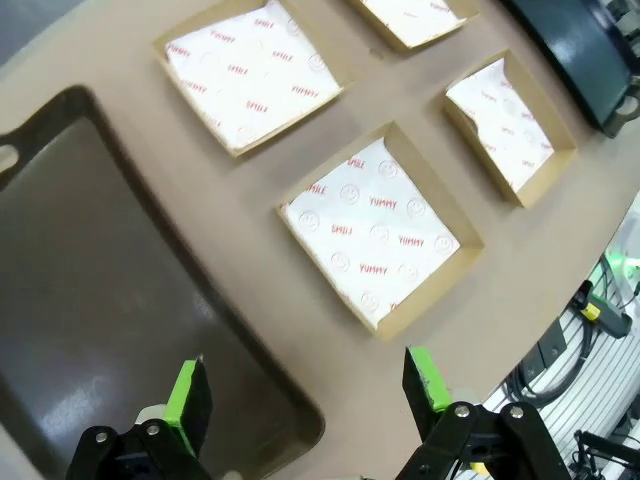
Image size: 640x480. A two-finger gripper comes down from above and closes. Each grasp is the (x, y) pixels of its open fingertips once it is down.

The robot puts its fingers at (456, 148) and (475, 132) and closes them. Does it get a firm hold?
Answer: Yes

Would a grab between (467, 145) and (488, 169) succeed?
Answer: No

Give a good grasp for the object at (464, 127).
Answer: [[462, 164], [492, 150]]

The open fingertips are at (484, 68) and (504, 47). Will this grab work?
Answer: No

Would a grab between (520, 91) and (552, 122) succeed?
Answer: No

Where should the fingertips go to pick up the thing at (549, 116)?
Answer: [[542, 130], [568, 174]]

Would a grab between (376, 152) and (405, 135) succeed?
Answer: No

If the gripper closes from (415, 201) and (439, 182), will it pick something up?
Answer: Yes

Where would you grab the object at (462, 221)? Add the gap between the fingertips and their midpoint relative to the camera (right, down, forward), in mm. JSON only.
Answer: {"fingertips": [[422, 221], [451, 185]], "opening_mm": 48, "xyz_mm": [116, -41, 324]}

